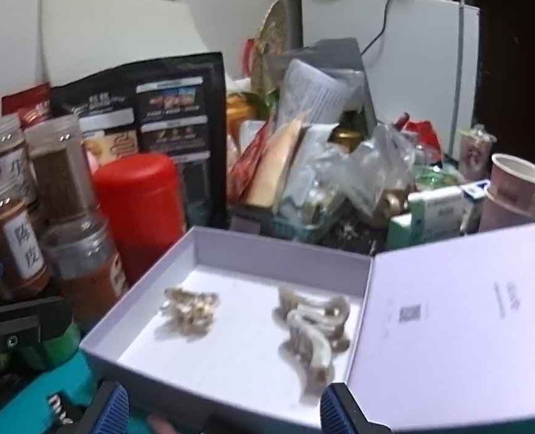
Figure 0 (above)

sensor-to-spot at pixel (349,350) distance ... 14 inches.
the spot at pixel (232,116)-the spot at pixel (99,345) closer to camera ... The spot at pixel (99,345).
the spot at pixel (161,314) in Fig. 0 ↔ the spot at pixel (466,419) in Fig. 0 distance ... 13 inches.
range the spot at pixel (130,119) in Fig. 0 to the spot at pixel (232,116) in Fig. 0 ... 10 inches.
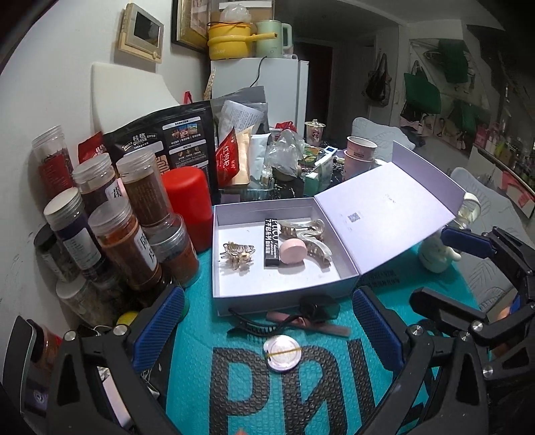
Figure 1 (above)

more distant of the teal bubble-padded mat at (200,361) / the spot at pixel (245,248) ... The spot at pixel (245,248).
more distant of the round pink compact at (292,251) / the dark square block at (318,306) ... The round pink compact.
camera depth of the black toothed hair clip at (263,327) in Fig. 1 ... 11 inches.
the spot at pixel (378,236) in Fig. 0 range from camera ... 23 inches.
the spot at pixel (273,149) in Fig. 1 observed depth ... 18 inches.
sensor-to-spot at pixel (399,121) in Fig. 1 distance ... 58 inches.
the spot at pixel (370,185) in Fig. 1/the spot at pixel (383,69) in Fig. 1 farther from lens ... The spot at pixel (383,69) in Fig. 1.
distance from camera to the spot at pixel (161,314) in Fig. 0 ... 16 inches.
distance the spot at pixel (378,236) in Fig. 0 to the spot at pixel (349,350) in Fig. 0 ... 11 inches.
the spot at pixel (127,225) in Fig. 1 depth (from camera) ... 8 inches.
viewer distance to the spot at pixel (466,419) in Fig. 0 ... 7 inches.
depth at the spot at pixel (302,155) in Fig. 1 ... 23 inches.
